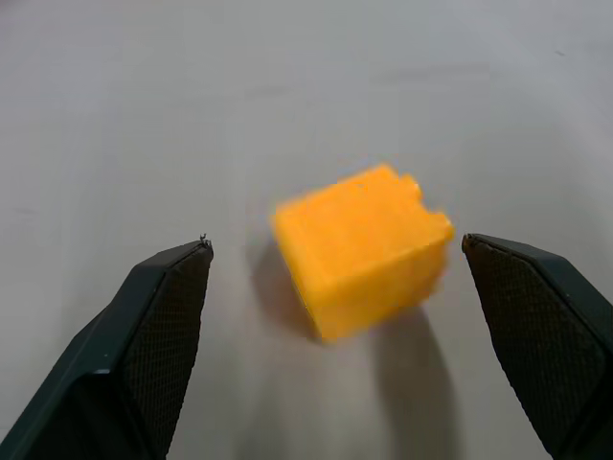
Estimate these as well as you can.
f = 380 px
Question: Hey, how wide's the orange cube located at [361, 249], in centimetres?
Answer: Probably around 5 centimetres.

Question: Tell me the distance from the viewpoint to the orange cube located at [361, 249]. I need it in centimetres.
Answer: About 10 centimetres from the camera.

